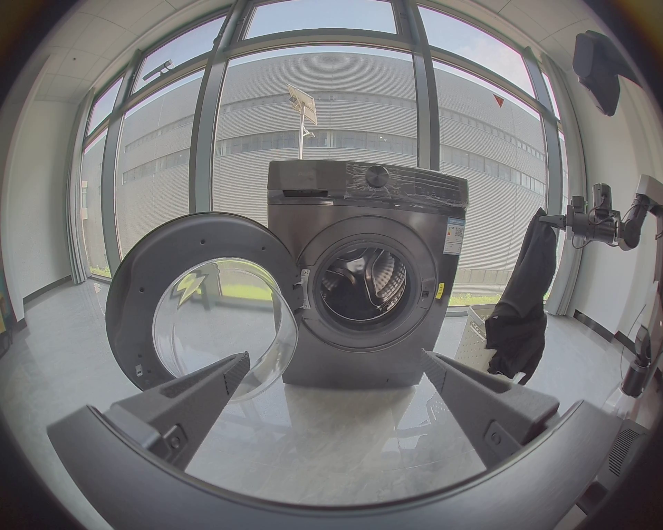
Q: distance between the surface at 374,131 and the surface at 467,139, in centimeters?
=> 67.5 centimeters
Looking at this photo, is the surface at 323,138 farther from the camera than the surface at 375,363? (Y/N)
=> Y
The surface at 467,139 nearer to the lens than the surface at 291,394? (Y/N)
=> N
How far does the surface at 346,391 lie from the point of view of this shot, in centimeters?
=> 65.7 centimeters
Of the surface at 333,395 and the surface at 374,131, which sits deeper in the scene?
=> the surface at 374,131
Tell me the distance between the surface at 291,394 and the surface at 323,138. Use centimeters.
=> 136.5 centimeters
